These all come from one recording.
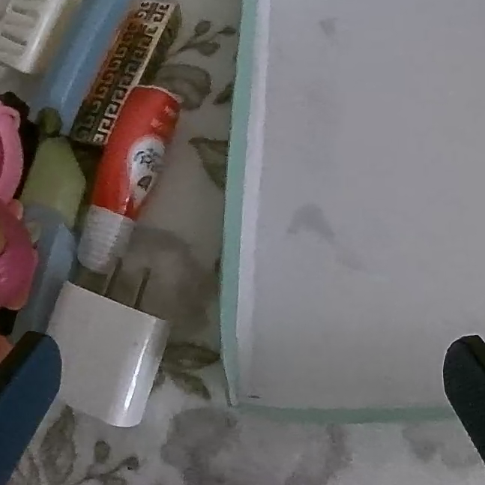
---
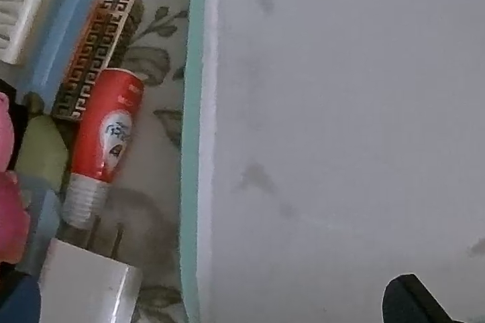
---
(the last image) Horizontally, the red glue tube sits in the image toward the left.
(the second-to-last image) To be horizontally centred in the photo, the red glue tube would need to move right.
